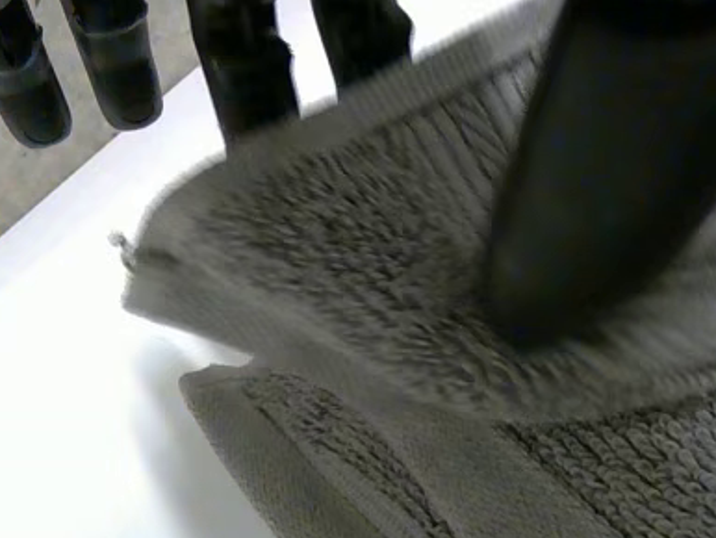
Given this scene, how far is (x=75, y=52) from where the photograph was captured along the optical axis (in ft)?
1.710

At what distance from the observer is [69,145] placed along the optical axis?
1.747ft

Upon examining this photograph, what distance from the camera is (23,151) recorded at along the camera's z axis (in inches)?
20.49

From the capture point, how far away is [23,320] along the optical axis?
362 mm

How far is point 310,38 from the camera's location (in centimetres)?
47.1
